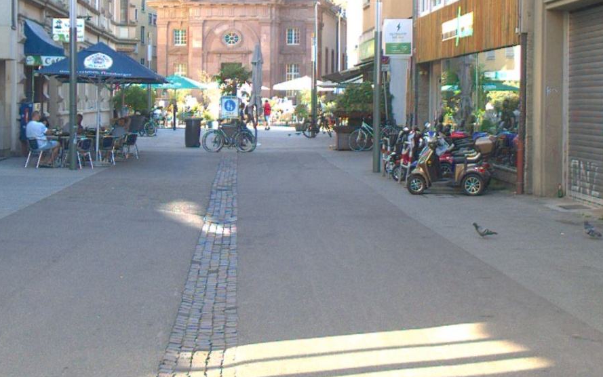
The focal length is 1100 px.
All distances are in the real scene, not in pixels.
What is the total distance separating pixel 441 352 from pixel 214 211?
1054 cm

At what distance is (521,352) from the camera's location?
730cm

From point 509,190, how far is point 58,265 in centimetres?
1168

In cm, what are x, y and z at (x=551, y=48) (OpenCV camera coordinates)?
(431, -231, 1911)

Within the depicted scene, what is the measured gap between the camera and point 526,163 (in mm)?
19826

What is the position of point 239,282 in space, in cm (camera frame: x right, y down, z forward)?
(-59, 84, 1036)

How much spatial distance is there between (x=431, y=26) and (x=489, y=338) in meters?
22.0

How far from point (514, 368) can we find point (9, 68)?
24751mm

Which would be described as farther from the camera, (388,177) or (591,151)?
(388,177)

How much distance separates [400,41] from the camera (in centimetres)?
3131

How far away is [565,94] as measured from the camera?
755 inches

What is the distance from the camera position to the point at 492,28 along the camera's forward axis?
72.1 ft

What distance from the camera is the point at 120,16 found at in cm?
5648

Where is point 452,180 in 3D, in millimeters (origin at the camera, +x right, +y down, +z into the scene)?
(2734, -141, 20087)

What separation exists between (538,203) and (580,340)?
10.5 meters

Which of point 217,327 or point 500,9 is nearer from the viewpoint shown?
point 217,327

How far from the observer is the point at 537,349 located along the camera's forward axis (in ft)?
24.2

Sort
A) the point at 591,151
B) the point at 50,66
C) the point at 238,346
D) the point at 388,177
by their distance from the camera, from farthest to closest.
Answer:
the point at 50,66 → the point at 388,177 → the point at 591,151 → the point at 238,346

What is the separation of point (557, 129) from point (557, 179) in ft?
2.72

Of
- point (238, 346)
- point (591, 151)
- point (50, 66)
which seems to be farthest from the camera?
point (50, 66)

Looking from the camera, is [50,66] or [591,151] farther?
[50,66]

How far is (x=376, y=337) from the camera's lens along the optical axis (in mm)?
7711

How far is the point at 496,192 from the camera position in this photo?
2013 cm
